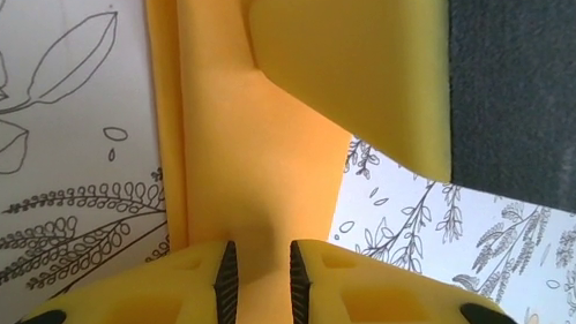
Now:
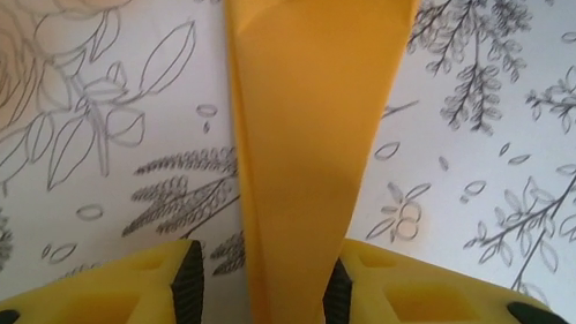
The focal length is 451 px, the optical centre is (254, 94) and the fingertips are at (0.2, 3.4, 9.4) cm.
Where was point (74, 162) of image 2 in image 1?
out of view
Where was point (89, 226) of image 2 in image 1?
out of view
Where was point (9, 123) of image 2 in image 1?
out of view
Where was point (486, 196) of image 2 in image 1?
[352, 234]
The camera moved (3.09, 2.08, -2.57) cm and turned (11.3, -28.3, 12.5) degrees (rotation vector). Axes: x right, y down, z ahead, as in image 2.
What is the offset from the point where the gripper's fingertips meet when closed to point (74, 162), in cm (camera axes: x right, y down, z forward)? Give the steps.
Same point in image 1: out of view, so can't triangulate
Depth by eye ~ 10.2 cm
Right of the camera = (x - centre x) * depth / focal length = (74 - 254) * 10.2 / 451 = -4.1 cm
Down from the camera = (y - centre y) * depth / focal length = (162 - 94) * 10.2 / 451 = 1.5 cm
From the fingertips = (right, down, depth) - fingertips = (-4.1, 1.5, 10.2) - (0.2, 3.4, 9.4) = (-4.3, -1.9, 0.8) cm
Between the fingers? no
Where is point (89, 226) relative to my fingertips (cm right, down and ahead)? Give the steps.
Same point in image 1: out of view, so can't triangulate
Depth by eye ~ 10.0 cm
Right of the camera = (x - centre x) * depth / focal length = (89 - 254) * 10.0 / 451 = -3.7 cm
Down from the camera = (y - centre y) * depth / focal length = (226 - 94) * 10.0 / 451 = 2.9 cm
From the fingertips = (right, down, depth) - fingertips = (-3.7, 2.9, 10.0) - (0.2, 3.4, 9.4) = (-3.9, -0.5, 0.6) cm
Between the fingers? maybe
